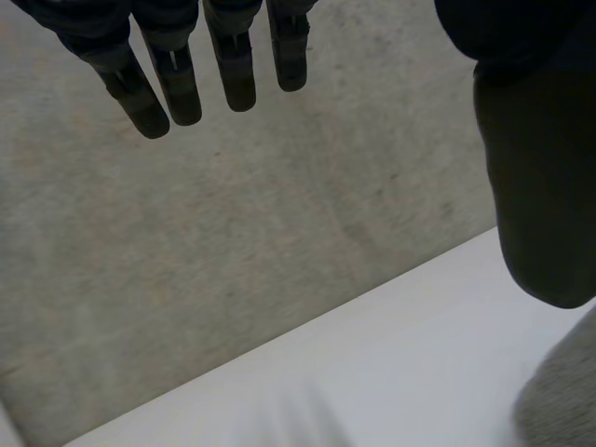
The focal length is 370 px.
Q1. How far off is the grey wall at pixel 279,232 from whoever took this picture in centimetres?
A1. 61.4

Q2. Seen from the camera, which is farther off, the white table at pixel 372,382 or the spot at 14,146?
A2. spot at 14,146

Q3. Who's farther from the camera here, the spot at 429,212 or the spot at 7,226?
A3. spot at 429,212

